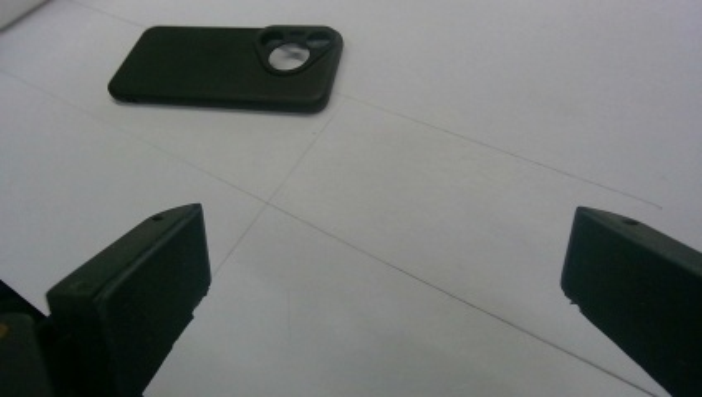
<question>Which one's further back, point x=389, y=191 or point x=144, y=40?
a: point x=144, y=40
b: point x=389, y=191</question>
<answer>a</answer>
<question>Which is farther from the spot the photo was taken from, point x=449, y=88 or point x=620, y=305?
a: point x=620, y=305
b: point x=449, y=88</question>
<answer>b</answer>
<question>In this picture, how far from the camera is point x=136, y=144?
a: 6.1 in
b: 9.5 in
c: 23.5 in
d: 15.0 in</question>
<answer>b</answer>
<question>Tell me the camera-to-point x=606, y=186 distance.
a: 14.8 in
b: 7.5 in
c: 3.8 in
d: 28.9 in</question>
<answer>b</answer>
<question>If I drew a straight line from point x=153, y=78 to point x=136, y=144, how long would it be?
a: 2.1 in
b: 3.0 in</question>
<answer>a</answer>
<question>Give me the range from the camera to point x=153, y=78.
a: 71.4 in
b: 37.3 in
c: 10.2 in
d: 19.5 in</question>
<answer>c</answer>
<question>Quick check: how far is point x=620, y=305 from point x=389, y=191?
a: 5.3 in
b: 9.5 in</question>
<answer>a</answer>
